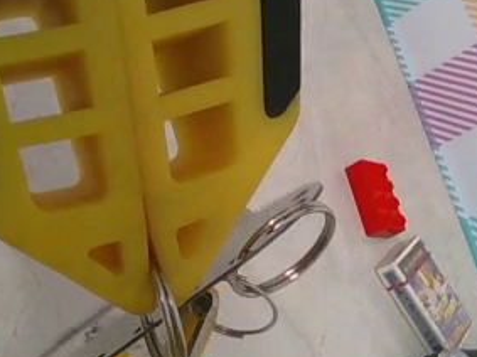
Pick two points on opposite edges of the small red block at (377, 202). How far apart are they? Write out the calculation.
True span ≈ 6.8 cm
Edges: (363, 160), (389, 237)
Apparent span = √((389 - 363)² + (237 - 160)²) = 81 px
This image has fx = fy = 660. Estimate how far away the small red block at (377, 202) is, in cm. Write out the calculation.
Distance = focal length · true span / apparent span = 660 · 6.8 / 81 = 55.4 cm
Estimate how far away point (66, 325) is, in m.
0.341
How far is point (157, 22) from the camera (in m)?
0.083
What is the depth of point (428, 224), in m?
0.624
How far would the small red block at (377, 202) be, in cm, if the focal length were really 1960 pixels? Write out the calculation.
Distance = focal length · true span / apparent span = 1960 · 6.8 / 81 = 164.5 cm
